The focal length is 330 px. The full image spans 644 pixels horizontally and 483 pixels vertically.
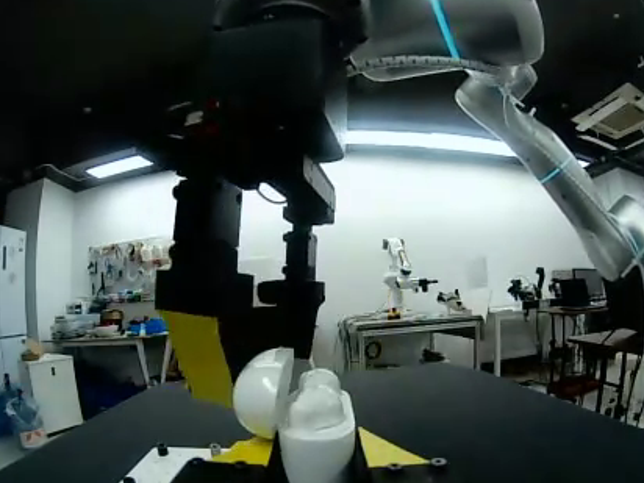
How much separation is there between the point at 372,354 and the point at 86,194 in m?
3.754

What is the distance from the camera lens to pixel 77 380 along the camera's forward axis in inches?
87.21

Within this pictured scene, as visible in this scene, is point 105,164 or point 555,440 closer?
point 555,440

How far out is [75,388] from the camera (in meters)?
1.963

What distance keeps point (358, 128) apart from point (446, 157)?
109.5 centimetres

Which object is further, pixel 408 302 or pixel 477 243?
pixel 477 243

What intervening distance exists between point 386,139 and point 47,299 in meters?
3.902

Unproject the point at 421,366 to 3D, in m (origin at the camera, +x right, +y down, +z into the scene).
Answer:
(0.221, 0.269, 0.664)

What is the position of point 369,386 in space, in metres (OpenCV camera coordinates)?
(0.086, 0.255, 0.539)

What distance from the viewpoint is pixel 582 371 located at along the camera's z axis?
94.15 inches

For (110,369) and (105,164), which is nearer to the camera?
(110,369)

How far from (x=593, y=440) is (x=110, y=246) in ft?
12.904

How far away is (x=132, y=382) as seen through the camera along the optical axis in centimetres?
264.8

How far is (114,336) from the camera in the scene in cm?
238.6

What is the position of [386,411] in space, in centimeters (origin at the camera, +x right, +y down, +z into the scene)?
(9.0, 22.9, 39.9)

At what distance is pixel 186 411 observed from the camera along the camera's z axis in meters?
0.429

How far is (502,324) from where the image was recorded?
3088 mm

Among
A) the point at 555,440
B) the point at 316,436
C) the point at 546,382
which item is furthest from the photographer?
the point at 546,382

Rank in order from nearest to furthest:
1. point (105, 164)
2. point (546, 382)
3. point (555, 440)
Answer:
point (555, 440)
point (546, 382)
point (105, 164)

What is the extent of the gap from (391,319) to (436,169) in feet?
6.083

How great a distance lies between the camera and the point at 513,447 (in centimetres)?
23.6

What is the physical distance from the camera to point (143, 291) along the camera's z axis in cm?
300.8

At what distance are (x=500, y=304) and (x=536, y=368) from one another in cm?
93.0
